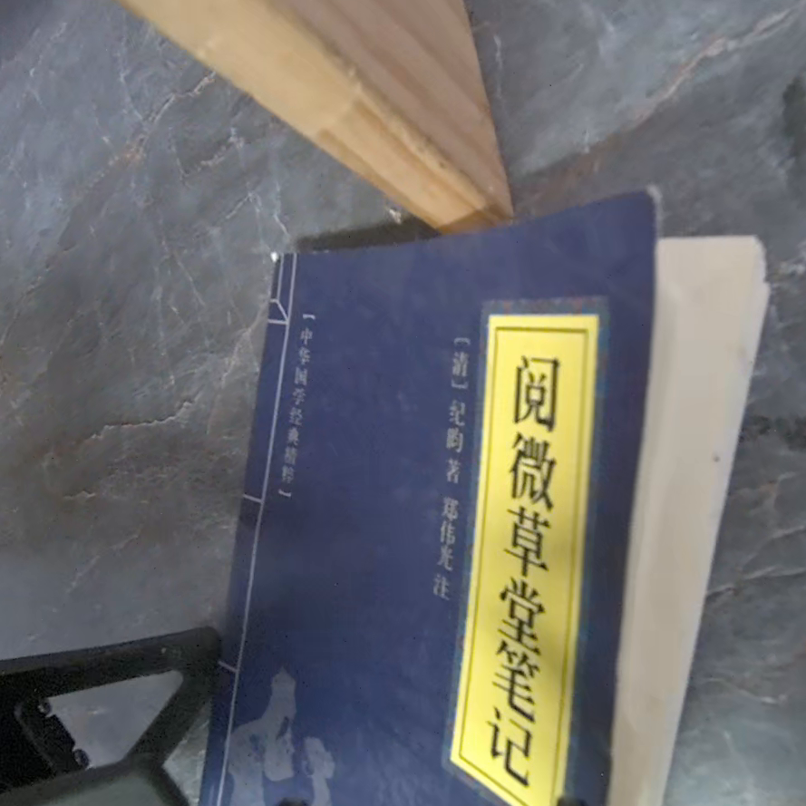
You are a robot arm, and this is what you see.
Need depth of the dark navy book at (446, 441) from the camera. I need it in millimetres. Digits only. 134
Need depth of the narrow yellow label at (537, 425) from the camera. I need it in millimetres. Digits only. 115
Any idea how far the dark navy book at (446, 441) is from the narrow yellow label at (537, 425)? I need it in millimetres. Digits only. 25
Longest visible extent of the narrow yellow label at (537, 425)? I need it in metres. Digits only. 0.092
